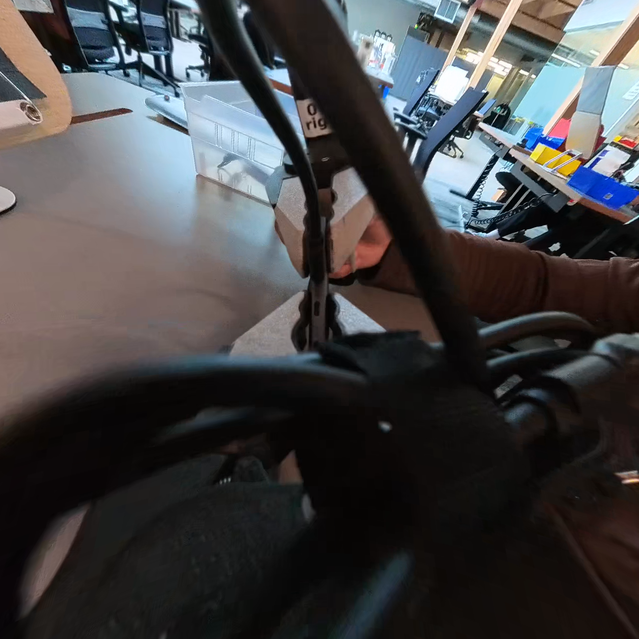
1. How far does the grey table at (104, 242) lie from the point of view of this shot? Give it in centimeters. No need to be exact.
About 26 centimeters.
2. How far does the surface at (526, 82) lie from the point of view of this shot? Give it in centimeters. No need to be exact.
About 493 centimeters.
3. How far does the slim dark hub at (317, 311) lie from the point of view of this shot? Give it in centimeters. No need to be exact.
About 13 centimeters.
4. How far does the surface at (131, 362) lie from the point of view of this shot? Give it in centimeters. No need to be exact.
About 19 centimeters.
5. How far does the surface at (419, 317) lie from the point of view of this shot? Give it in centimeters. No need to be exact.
About 32 centimeters.
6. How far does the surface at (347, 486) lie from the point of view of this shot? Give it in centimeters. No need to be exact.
About 5 centimeters.
